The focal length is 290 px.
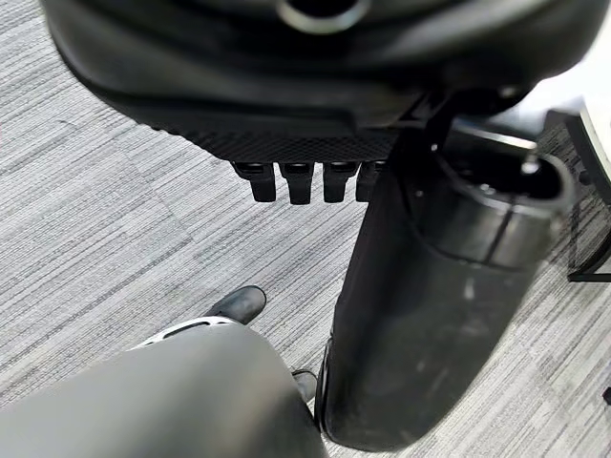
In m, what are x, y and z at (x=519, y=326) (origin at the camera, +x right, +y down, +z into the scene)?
(0.495, 0.214, 0.726)

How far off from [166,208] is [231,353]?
0.54m

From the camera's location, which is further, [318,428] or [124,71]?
[318,428]

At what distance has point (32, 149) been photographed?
0.53 metres

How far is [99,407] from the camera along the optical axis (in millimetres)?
91

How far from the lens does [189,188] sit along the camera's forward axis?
586 mm

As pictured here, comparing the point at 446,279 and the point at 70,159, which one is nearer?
the point at 446,279

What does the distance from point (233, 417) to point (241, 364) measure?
0.85 inches

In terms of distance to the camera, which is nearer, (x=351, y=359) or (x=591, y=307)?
(x=351, y=359)

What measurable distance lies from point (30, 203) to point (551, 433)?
1242 millimetres

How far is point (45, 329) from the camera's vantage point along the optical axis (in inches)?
20.12

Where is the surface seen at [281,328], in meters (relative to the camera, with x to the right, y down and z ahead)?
(-0.081, 0.181, 0.595)

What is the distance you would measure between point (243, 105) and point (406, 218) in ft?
0.12

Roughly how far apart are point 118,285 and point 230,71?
2.043ft

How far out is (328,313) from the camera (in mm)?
623

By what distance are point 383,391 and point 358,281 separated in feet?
0.09

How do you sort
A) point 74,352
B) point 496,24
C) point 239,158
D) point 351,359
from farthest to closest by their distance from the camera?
point 74,352
point 239,158
point 351,359
point 496,24

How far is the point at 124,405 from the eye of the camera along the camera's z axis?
9.2 centimetres

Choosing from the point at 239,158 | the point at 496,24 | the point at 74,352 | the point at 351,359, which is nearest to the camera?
the point at 496,24

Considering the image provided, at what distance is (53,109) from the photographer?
1.795ft

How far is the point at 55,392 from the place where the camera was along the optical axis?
0.10 metres

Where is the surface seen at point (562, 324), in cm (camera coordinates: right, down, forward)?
(63.3, 22.0, 76.2)

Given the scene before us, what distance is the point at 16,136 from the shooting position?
528mm
